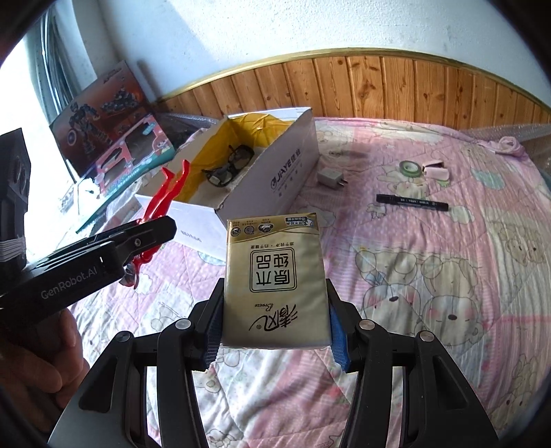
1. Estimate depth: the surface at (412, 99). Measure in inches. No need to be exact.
16
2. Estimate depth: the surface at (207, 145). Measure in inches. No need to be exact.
18
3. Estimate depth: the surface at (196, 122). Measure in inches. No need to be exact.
28
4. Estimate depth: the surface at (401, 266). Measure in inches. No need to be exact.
9
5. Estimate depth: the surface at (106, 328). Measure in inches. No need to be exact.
11
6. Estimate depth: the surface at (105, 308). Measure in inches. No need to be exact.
12
